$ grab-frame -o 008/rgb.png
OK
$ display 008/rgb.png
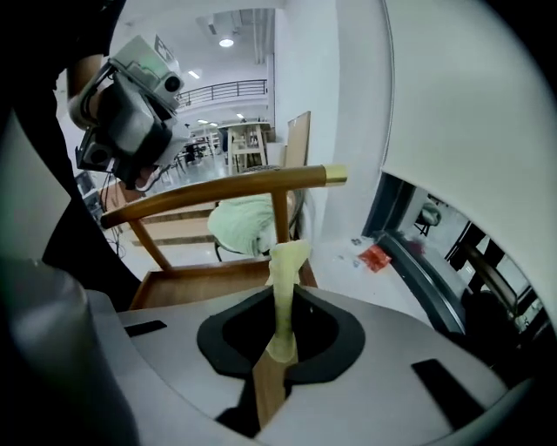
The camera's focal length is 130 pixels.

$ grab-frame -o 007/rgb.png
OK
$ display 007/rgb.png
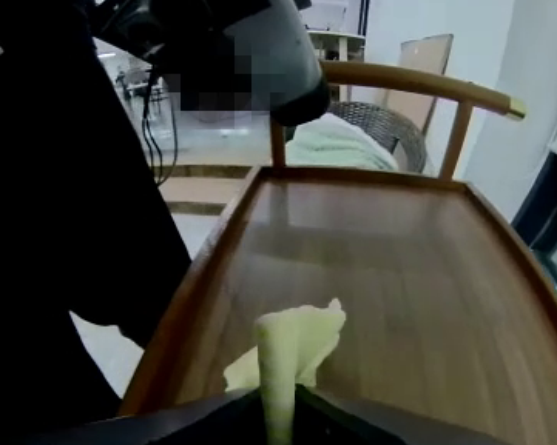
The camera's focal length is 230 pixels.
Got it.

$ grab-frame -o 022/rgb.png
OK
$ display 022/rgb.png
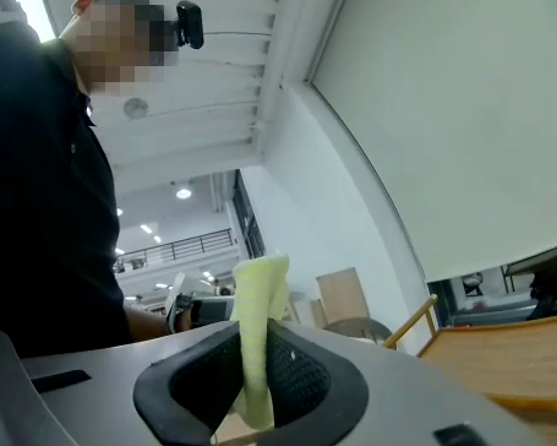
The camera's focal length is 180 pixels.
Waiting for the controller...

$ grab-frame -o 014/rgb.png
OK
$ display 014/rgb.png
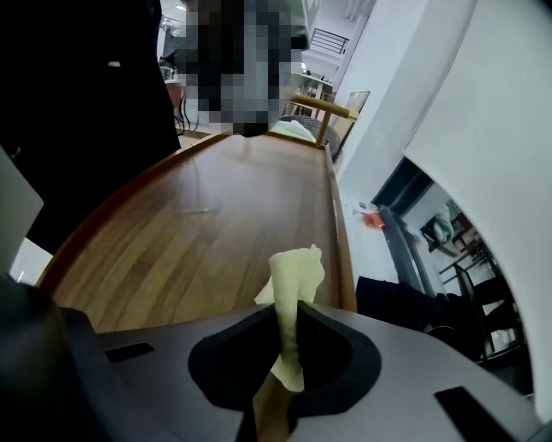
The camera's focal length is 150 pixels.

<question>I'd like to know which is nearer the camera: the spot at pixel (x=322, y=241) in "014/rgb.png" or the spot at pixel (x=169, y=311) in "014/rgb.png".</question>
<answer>the spot at pixel (x=169, y=311) in "014/rgb.png"</answer>
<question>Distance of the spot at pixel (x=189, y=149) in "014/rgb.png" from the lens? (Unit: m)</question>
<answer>It's 0.269 m away.</answer>
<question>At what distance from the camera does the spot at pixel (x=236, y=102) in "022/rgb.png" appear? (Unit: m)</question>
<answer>Looks like 1.756 m.</answer>
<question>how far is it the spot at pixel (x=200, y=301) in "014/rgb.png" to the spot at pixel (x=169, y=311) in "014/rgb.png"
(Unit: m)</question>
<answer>approx 0.026 m</answer>
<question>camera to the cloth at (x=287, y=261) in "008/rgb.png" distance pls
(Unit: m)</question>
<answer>It's about 0.099 m away.</answer>
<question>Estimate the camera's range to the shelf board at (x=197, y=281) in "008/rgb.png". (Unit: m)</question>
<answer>Close to 0.178 m.</answer>
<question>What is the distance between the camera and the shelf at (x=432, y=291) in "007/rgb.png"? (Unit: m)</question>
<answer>0.150 m, roughly.</answer>
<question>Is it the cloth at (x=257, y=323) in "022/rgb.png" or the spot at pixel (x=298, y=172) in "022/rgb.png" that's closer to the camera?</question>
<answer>The cloth at (x=257, y=323) in "022/rgb.png".</answer>
